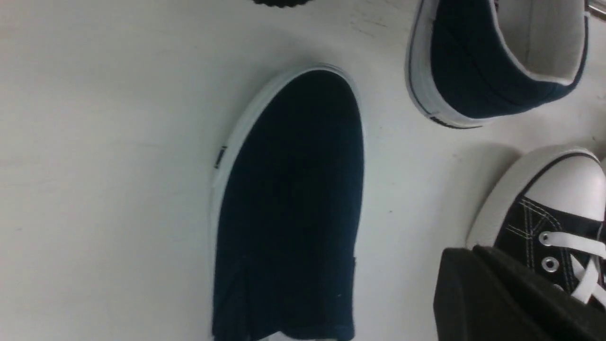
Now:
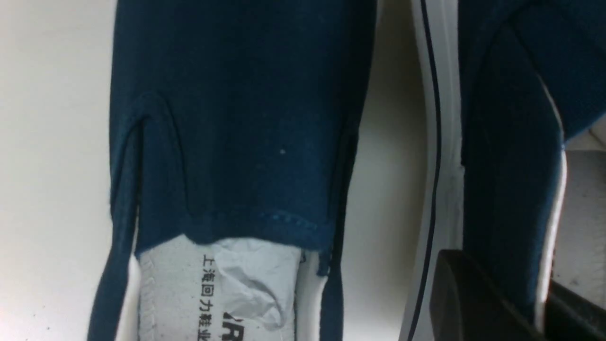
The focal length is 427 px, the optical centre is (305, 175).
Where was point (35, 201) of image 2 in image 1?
[148, 302]
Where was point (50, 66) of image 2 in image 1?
[163, 217]
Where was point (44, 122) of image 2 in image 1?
[157, 252]
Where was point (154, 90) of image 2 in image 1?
[260, 252]
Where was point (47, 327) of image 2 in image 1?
out of view
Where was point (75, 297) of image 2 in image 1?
out of view
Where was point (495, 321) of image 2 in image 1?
on the gripper
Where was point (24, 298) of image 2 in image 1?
out of view
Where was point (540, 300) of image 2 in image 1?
on the gripper
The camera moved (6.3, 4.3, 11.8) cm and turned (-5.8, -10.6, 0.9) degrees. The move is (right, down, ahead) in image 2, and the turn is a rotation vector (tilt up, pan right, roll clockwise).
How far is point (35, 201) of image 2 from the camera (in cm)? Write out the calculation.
Same point in image 1: (148, 302)
Lens distortion: small
Corrected for the turn = (148, 302) rotated by (5.8, 10.6, -0.9) degrees = (237, 253)
Disparity in x = 237 - 35 = 202 px
Pixels from centre = 237 - 305 = -68 px
Depth = (focal length · move right - pixels from centre · move ahead) / disparity = (427 · 6.3 - (-68) · 11.8) / 202 = (2690.1 - (-802.4)) / 202 = 3492.5 / 202 = 17.3 cm
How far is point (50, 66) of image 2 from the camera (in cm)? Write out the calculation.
Same point in image 1: (163, 217)
Lens distortion: small
Corrected for the turn = (163, 217) rotated by (5.8, 10.6, -0.9) degrees = (247, 174)
Disparity in x = 247 - 50 = 197 px
Pixels from centre = 247 - 305 = -58 px
Depth = (focal length · move right - pixels from centre · move ahead) / disparity = (427 · 6.3 - (-58) · 11.8) / 197 = (2690.1 - (-684.4)) / 197 = 3374.5 / 197 = 17.1 cm
